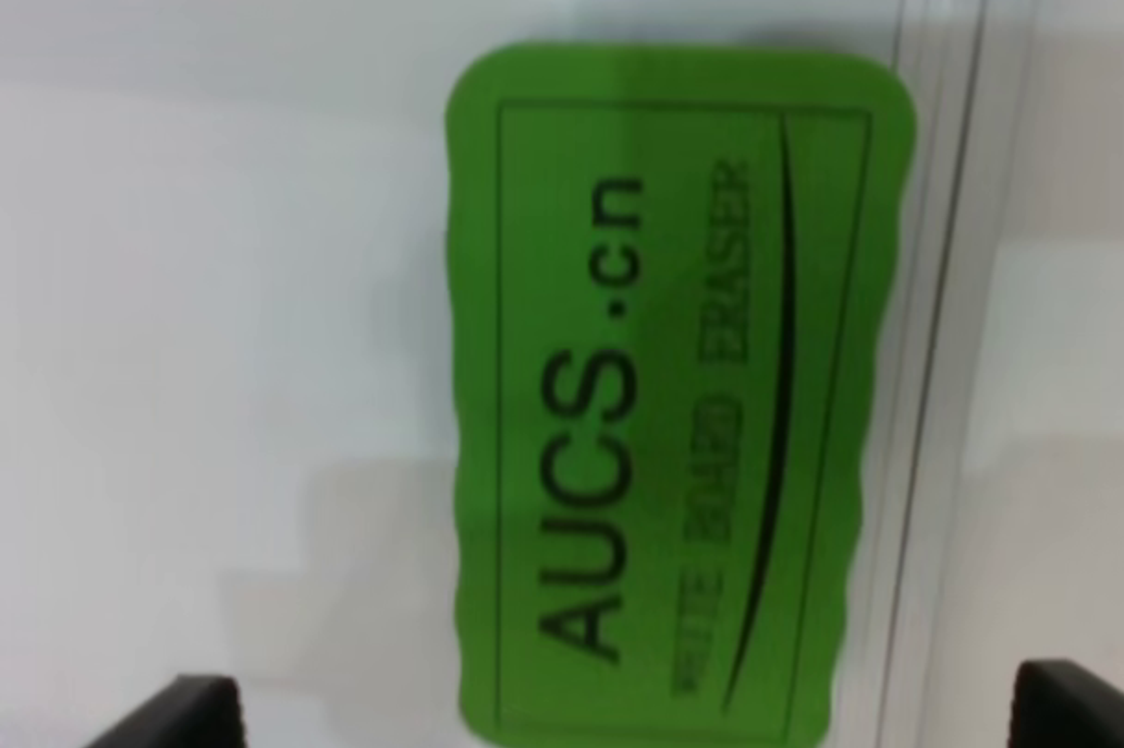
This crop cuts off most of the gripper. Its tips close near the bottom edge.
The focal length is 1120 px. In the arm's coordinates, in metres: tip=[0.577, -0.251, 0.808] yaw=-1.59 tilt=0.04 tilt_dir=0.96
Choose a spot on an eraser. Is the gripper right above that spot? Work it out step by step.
Eraser: at (675, 403)
Going straight down, the gripper lands at: (612, 494)
Error right in the picture ≈ 0.010 m
Error up in the picture ≈ 0.015 m
Picture right, in the arm's axes = (cos(yaw), sin(yaw)) = (cos(-1.59), sin(-1.59)) = (-0.019, -1.000)
Picture up, in the arm's axes = (-sin(yaw), cos(yaw)) = (1.000, -0.019)
Move = error right × picture right + error up × picture up = 0.010 × (-0.019, -1.000) + 0.015 × (1.000, -0.019) = (0.015, -0.010) m
New position = tip + move = (0.577, -0.251) + (0.015, -0.010) = (0.592, -0.261) m
Length of the move = √(0.015² + (-0.010)²) = 0.018 m
Lined up (within 0.02 m)? 0.018 < 0.02, so yes
